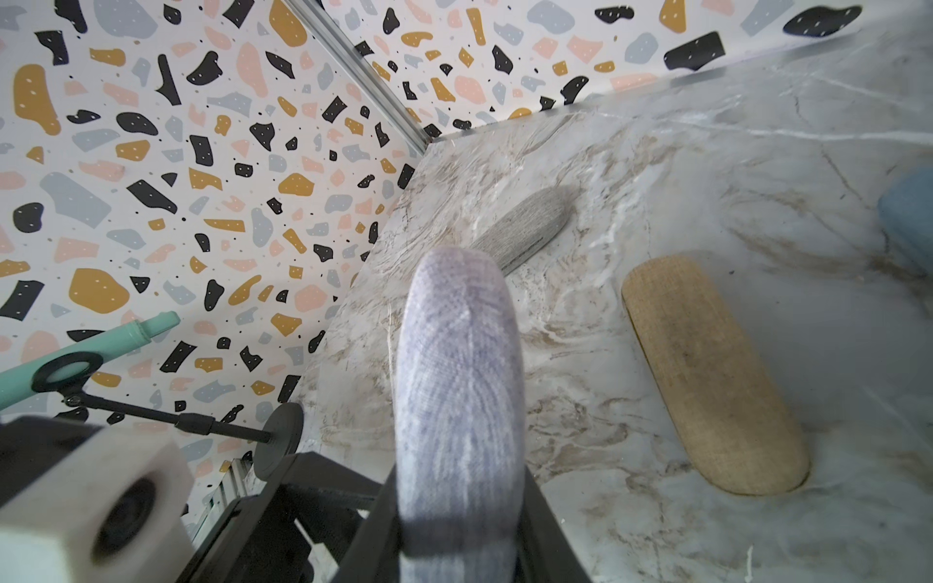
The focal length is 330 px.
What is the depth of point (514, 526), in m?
0.065
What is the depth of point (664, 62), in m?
0.399
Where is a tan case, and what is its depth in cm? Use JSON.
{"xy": [708, 372], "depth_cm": 21.0}
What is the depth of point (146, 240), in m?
0.502
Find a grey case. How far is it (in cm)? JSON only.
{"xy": [526, 227], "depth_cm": 37.2}
